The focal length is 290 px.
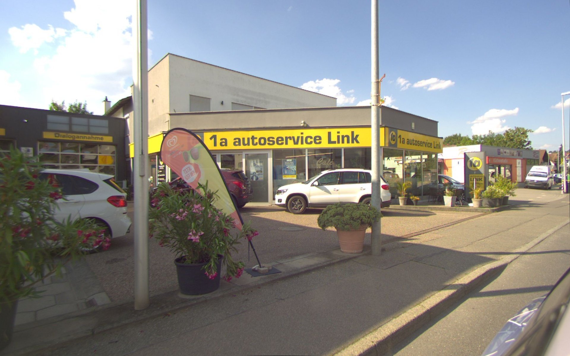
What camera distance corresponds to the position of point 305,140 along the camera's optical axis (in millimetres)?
12750

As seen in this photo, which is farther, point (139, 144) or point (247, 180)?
point (247, 180)

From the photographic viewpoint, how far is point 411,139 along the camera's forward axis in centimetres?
1377

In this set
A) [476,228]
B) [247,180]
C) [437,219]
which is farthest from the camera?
[247,180]

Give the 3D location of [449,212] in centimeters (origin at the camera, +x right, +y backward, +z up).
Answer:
(643, -1126, -140)

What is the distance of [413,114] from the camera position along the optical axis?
14.4 metres

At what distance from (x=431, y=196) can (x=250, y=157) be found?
9.49 meters

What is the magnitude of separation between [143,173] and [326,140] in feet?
34.2

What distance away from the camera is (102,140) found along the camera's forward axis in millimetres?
19000

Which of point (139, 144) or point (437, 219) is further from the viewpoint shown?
point (437, 219)

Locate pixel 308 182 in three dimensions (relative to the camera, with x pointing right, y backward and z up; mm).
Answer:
(982, -10743, -290)

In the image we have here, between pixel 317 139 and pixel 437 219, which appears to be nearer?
pixel 437 219

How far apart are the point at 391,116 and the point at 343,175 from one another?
431cm

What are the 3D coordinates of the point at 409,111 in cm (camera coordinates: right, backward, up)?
(614, -1409, 288)

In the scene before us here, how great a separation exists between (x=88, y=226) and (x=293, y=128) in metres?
8.70

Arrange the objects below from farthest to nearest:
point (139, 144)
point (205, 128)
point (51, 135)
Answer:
1. point (51, 135)
2. point (205, 128)
3. point (139, 144)

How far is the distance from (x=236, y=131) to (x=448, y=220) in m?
8.81

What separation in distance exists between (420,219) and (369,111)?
16.7ft

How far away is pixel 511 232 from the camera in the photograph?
23.8 ft

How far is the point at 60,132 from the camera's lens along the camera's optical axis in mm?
17620

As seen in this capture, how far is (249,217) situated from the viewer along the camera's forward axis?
32.5 ft

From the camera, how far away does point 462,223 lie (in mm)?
8867

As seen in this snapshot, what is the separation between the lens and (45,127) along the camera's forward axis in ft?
56.3
